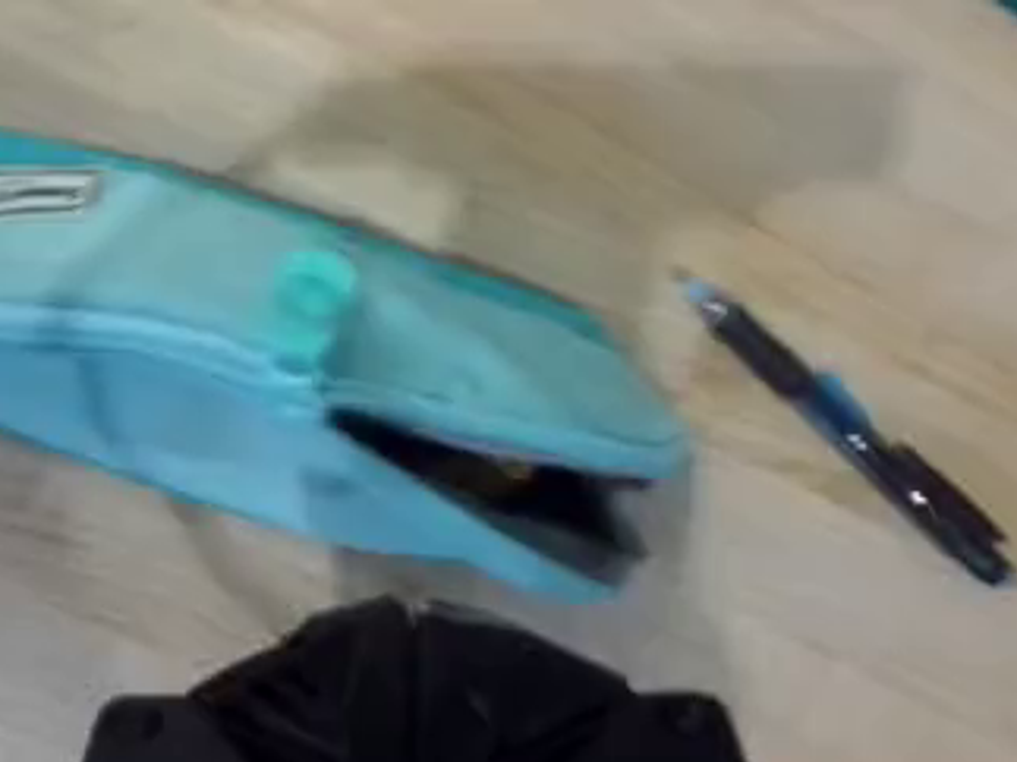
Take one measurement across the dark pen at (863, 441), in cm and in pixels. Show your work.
Actual size ≈ 14.2 cm
Edge pixels: (678, 274), (1013, 576)
Apparent size = √((1013 − 678)² + (576 − 274)²) = 451 px
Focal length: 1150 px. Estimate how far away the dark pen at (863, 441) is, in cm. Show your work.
Depth = focal length × actual size / apparent size = 1150 × 14.2 / 451 = 36.2 cm
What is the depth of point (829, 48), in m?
0.33
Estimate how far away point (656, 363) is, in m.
0.35
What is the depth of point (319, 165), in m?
0.34
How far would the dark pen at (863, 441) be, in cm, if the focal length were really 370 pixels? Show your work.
Depth = focal length × actual size / apparent size = 370 × 14.2 / 451 = 11.6 cm
